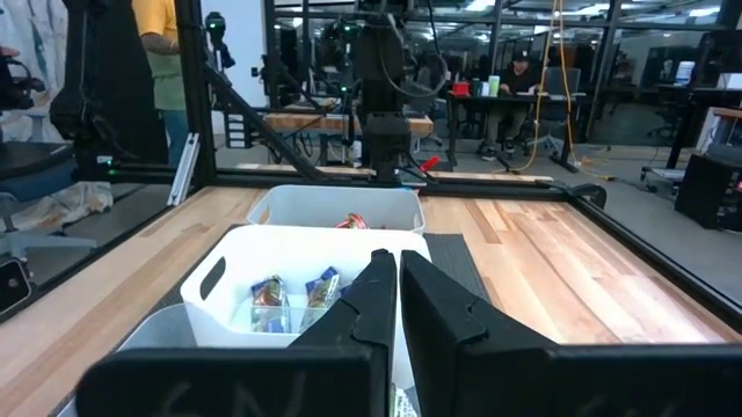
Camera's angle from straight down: 68 deg
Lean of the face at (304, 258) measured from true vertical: 1 deg
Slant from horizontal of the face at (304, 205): 88 deg
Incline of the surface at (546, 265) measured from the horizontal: 0 deg
